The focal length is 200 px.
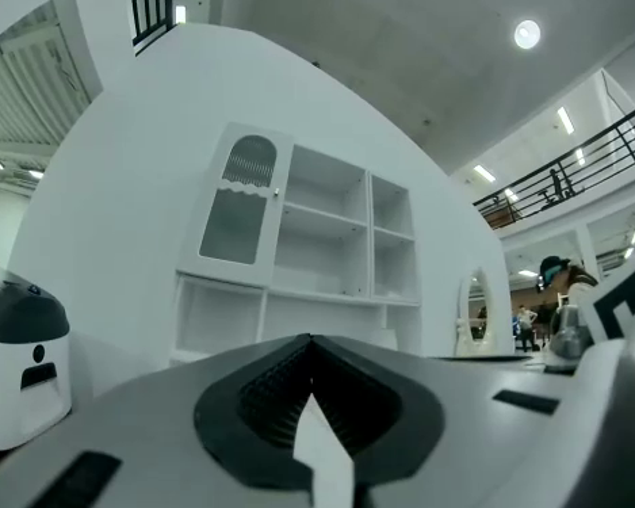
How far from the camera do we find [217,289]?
0.804 m

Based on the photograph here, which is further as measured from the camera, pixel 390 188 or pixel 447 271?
pixel 447 271

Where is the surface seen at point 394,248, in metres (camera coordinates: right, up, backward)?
(0.413, 0.024, -1.060)

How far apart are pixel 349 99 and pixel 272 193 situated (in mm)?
1434

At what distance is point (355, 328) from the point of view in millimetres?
995

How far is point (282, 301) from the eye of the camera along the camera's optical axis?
2.945ft

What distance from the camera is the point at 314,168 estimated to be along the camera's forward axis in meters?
0.962

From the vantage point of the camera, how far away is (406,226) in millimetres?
1006

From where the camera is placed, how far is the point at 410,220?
0.990m

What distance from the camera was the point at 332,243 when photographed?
41.38 inches

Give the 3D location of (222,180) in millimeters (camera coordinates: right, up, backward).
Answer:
(-341, 259, -660)

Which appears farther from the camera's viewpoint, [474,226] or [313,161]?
[474,226]

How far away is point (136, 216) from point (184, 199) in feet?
0.798

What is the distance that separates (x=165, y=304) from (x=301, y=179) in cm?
87.8

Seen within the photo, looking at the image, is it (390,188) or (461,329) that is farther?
(461,329)

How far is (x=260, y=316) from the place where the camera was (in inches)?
25.04

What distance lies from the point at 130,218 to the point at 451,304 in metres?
1.947

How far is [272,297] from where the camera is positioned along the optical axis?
34.87 inches

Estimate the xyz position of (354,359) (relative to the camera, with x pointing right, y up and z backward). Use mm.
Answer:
(16, -46, -85)

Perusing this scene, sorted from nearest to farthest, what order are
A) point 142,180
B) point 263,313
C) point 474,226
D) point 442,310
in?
point 263,313, point 142,180, point 442,310, point 474,226

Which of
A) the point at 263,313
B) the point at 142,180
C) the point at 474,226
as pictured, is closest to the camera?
the point at 263,313

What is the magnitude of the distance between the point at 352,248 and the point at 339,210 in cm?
26.2

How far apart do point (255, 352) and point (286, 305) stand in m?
0.837
